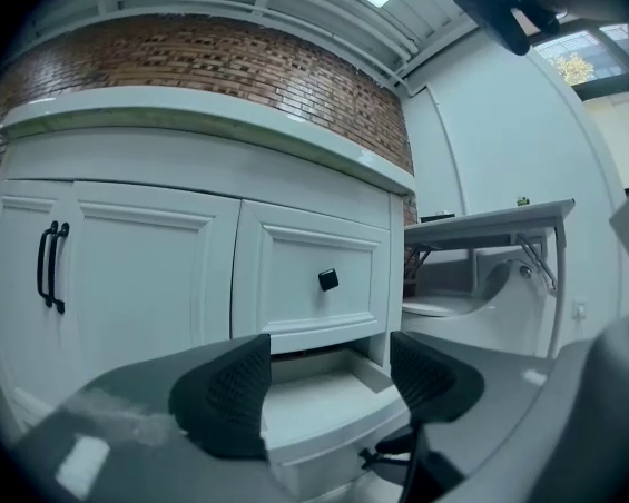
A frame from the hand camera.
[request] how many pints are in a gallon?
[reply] 8 pints
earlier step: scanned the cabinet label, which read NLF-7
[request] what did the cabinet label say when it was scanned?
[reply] the cabinet label read NLF-7.
[request] Would the black knob at (327, 280) be more than 400 millimeters from the camera in this shot? True or false?
[reply] false
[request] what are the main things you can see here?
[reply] white cabinet, open drawer, table, brick wall, gripper
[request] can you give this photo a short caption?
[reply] gripper in front of a white cabinet with an open drawer
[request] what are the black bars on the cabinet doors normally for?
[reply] pulling the doors open
[request] How far does point (328, 102) sit from the black knob at (327, 280)? Use mm.
[reply] ~1175 millimeters
